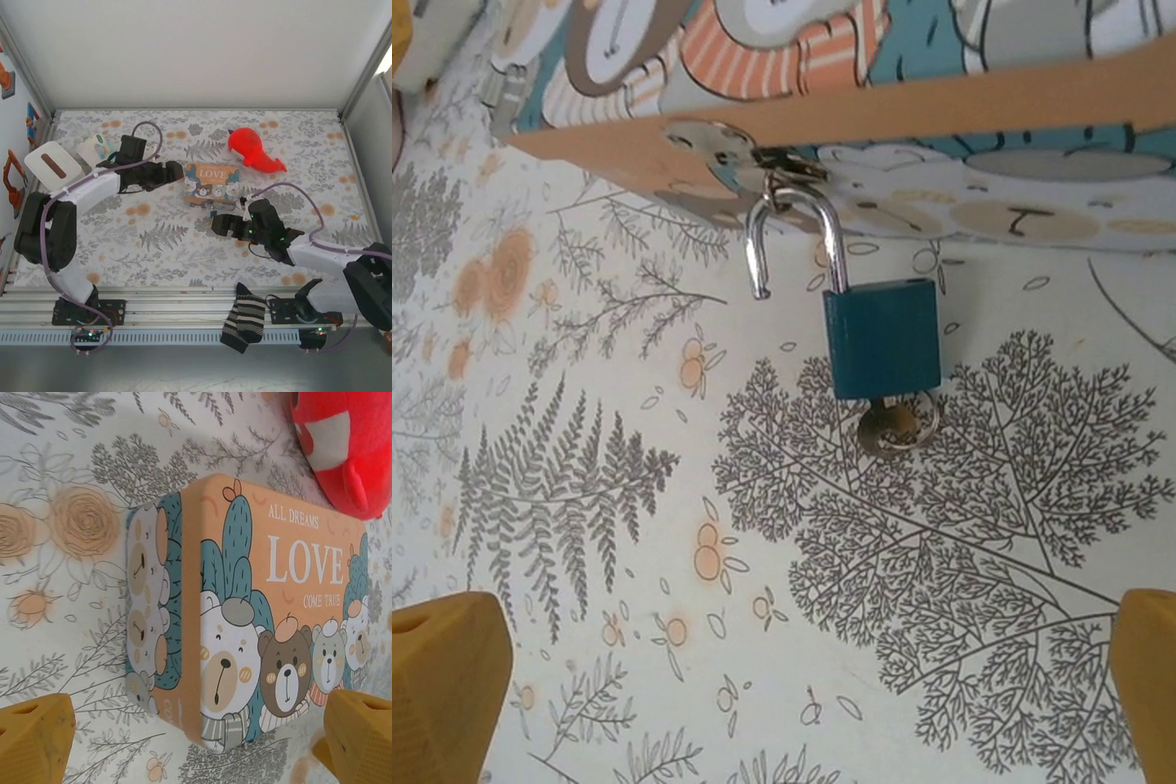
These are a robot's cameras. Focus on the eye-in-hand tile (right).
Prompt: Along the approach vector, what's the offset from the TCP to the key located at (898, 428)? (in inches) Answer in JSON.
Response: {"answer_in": 2.5}

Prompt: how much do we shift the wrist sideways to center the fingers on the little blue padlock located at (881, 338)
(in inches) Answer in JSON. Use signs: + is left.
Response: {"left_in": -0.6}

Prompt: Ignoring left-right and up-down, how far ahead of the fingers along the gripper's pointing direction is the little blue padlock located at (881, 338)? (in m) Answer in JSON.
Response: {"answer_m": 0.063}

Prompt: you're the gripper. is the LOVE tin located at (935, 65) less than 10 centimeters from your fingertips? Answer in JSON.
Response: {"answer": true}

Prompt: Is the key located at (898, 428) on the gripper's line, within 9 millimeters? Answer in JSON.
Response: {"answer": false}

